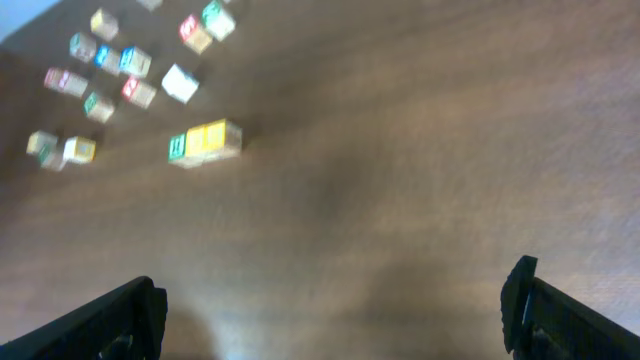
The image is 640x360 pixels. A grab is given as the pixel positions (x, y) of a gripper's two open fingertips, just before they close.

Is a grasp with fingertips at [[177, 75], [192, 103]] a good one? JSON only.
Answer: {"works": true}

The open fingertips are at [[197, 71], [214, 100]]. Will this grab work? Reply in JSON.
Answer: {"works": false, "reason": "slips"}

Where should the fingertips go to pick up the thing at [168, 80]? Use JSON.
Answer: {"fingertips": [[174, 101], [198, 72]]}

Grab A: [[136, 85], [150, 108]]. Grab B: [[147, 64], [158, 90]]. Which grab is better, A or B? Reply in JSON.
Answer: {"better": "A", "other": "slips"}

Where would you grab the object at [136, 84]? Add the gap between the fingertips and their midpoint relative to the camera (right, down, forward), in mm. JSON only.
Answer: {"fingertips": [[135, 111], [152, 78]], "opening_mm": 58, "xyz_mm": [-267, -130, 497]}

